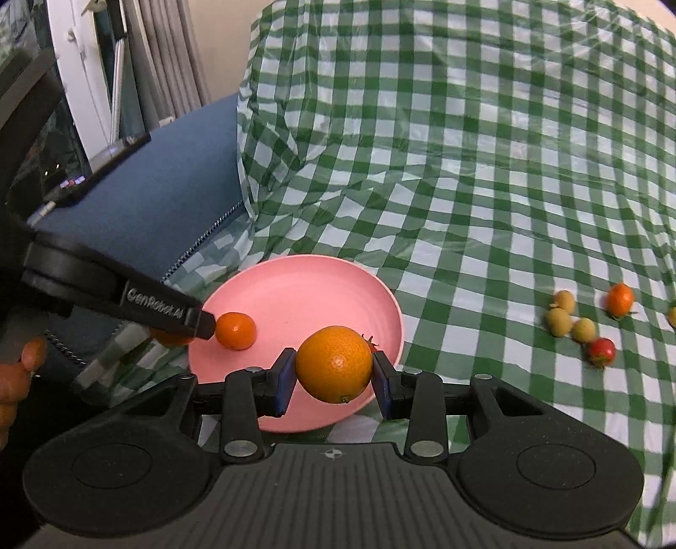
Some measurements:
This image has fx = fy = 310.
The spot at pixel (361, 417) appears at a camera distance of 23.8 cm.
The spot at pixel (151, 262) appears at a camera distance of 30.9 cm.
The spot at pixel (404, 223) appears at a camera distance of 41.6 cm.
